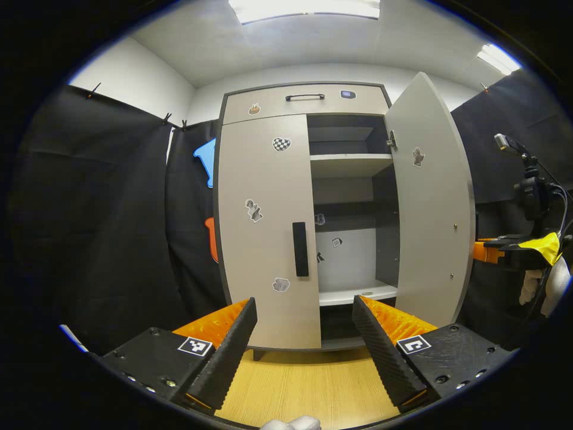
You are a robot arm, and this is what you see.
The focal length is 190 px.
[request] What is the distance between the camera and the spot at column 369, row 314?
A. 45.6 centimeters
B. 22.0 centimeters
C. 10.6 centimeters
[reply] C. 10.6 centimeters
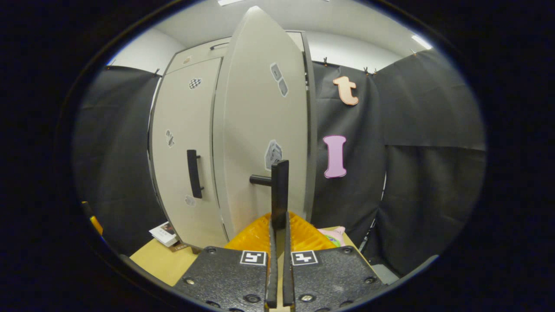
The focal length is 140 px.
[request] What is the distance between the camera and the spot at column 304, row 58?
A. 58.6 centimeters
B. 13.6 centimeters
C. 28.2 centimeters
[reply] C. 28.2 centimeters
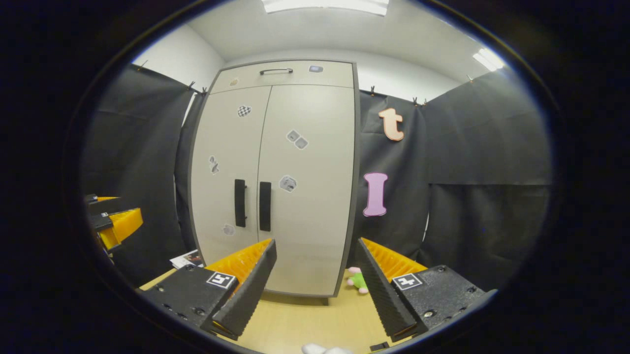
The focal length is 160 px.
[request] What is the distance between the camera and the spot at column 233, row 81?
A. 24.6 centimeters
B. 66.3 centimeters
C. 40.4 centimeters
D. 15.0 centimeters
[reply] C. 40.4 centimeters
